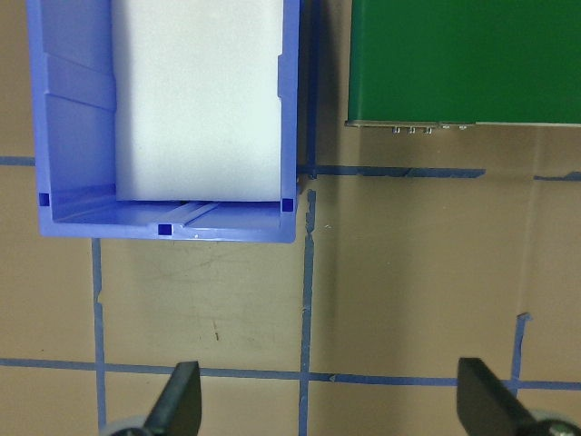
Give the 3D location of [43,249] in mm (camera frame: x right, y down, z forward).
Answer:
(-287, 35, 480)

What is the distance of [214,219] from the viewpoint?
363 mm

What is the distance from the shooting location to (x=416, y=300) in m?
0.466

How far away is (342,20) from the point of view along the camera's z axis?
0.427 m

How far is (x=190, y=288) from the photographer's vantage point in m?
0.478

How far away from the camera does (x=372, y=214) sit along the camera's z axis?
0.454 meters

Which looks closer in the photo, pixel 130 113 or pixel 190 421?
pixel 190 421

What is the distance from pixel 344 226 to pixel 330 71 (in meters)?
0.164

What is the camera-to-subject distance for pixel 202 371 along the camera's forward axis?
49.2 centimetres

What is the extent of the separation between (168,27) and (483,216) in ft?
1.232

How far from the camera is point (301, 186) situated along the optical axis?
454 millimetres

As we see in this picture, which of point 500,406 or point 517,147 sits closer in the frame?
point 500,406

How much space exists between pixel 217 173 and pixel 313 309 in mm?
184

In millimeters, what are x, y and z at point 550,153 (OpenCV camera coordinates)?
(266, -68, 435)

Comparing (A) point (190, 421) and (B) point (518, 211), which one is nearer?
(A) point (190, 421)

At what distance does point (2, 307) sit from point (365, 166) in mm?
452

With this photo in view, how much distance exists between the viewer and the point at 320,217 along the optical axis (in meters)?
0.458

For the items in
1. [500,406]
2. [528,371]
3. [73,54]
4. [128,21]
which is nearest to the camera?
[500,406]

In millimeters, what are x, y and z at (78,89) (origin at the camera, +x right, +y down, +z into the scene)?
(-184, -110, 359)

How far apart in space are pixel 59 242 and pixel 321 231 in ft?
0.979

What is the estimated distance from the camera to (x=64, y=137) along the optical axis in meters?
0.345

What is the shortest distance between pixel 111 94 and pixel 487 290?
17.37 inches

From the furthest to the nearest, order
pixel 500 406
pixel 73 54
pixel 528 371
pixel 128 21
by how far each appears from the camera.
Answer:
pixel 528 371
pixel 128 21
pixel 73 54
pixel 500 406
